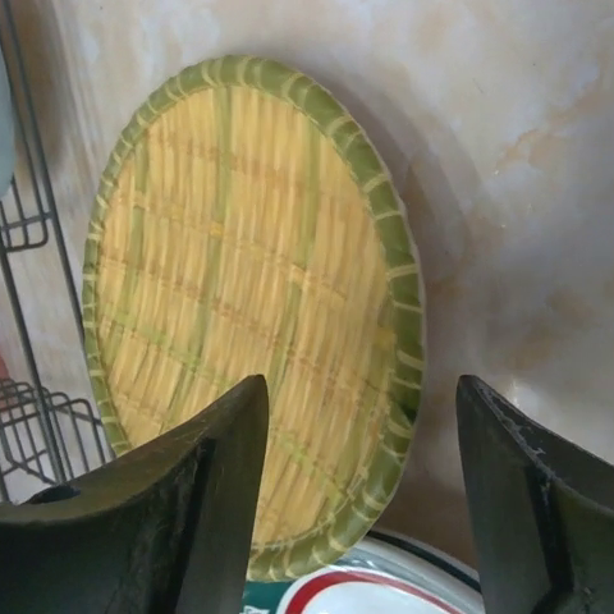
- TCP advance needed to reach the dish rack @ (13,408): 15 cm
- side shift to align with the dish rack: left: 30 cm
